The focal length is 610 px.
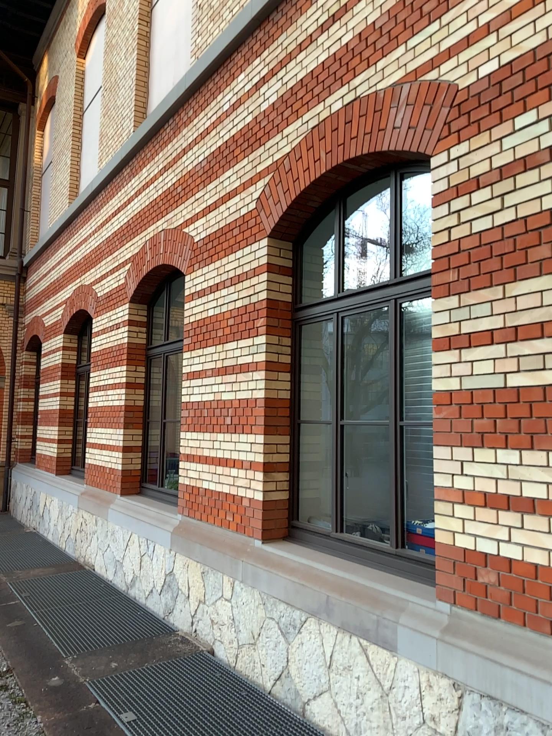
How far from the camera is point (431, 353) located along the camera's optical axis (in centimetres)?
320

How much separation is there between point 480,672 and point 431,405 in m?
1.25

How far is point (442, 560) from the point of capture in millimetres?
3094

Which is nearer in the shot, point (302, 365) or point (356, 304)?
point (356, 304)

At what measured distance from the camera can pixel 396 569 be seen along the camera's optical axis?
11.9 ft

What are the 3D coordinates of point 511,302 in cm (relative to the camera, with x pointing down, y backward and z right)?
(-27, -282, 110)

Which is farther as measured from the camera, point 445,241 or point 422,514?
point 422,514

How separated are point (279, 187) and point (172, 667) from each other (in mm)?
3622

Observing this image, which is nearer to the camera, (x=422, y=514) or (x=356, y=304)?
(x=422, y=514)

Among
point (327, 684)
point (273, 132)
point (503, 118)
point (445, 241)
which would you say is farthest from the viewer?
point (273, 132)

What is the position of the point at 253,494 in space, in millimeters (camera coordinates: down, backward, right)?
(1051, -4754, -171)

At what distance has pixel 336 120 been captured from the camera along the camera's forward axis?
13.5 ft

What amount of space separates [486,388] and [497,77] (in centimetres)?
153

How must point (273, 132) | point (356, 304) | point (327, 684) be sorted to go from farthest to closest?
1. point (273, 132)
2. point (356, 304)
3. point (327, 684)

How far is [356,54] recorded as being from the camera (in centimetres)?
400

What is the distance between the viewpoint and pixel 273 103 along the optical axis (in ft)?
15.9

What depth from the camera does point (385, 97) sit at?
3.71 meters

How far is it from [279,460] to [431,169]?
7.84ft

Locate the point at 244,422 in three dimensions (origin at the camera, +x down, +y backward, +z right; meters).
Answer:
(0.50, -4.88, -0.24)

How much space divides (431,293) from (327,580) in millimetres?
1850

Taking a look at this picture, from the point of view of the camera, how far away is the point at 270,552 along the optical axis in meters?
4.36

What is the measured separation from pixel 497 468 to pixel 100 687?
10.1ft

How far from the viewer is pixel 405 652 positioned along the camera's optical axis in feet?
10.1
